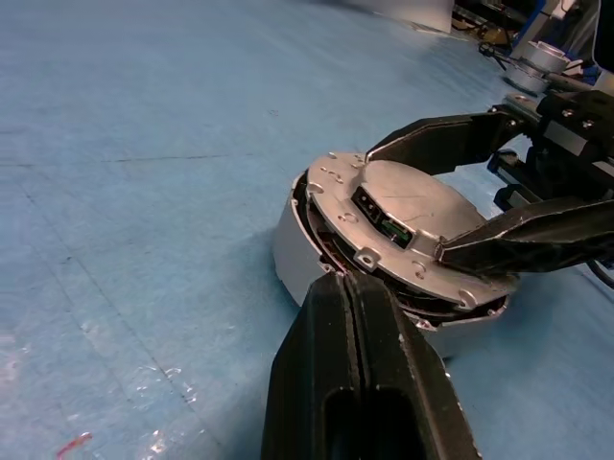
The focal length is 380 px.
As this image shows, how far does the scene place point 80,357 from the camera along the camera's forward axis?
10.3 cm

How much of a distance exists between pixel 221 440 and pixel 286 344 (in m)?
0.047

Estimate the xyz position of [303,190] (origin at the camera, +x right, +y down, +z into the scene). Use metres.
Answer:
(-0.002, -0.017, 0.142)

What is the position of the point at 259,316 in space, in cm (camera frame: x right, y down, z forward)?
(-1.7, 2.9, 13.5)

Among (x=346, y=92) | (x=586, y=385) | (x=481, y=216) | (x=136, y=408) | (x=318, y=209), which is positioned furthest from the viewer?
(x=346, y=92)

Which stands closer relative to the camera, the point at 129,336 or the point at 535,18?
the point at 129,336

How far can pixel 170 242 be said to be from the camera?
0.469 feet

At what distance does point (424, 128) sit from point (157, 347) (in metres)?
0.130

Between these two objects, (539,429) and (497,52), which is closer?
(539,429)

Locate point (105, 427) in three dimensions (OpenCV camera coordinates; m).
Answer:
(-0.051, 0.048, 0.094)

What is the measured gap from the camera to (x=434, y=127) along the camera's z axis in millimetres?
159

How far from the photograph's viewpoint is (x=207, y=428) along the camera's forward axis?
0.103 metres

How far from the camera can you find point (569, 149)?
149 mm

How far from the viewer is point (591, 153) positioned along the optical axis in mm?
142

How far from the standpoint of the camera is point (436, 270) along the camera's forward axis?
12.2cm

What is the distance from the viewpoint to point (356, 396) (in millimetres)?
60

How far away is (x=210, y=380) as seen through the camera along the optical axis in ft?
0.368

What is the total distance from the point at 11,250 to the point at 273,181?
0.375 feet

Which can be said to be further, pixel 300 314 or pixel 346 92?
pixel 346 92

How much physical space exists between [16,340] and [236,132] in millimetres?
151

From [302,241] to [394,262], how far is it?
0.030 m

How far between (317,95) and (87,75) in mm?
167

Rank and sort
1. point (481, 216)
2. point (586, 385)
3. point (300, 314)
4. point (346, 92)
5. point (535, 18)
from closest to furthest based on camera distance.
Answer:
point (300, 314)
point (481, 216)
point (586, 385)
point (346, 92)
point (535, 18)
